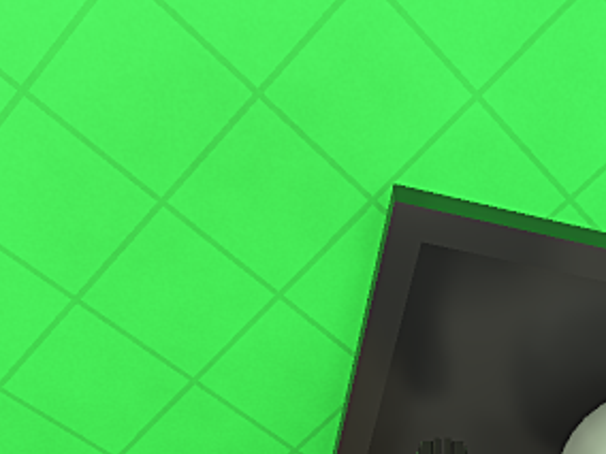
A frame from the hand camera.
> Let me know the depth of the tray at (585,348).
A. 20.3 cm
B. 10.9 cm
B
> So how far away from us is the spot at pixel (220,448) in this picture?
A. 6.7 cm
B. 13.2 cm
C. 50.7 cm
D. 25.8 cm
B
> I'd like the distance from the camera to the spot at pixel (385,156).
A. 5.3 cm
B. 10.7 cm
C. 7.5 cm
B
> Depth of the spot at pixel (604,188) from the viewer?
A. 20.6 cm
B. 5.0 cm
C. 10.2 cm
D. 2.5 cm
C
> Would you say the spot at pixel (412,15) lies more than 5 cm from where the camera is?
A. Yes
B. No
A
